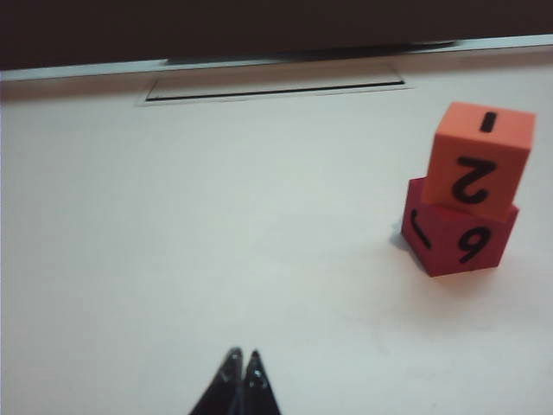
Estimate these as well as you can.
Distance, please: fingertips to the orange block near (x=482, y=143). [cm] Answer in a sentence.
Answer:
The separation between the fingertips and the orange block near (x=482, y=143) measures 19.0 centimetres.
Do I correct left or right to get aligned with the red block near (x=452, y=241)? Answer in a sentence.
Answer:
To center on the red block near (x=452, y=241), the arm must translate right.
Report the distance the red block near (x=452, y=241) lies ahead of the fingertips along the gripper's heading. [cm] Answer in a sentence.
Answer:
Along where the gripper points, the separation between its tips and the red block near (x=452, y=241) is 15.1 centimetres.
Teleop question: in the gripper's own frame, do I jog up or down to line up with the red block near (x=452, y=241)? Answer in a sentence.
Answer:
In the gripper frame, the vertical direction toward the red block near (x=452, y=241) is down.
